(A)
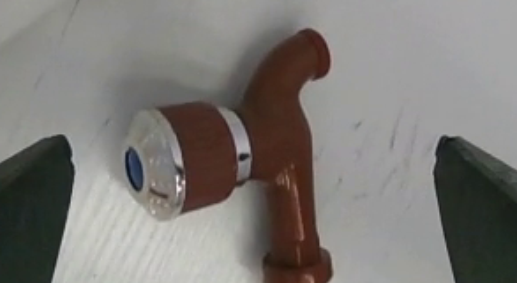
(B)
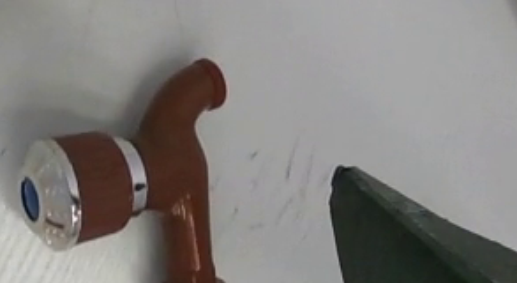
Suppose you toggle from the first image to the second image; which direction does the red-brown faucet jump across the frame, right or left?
Left.
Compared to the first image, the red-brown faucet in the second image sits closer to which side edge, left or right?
Left.
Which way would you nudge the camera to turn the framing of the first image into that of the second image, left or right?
Right.
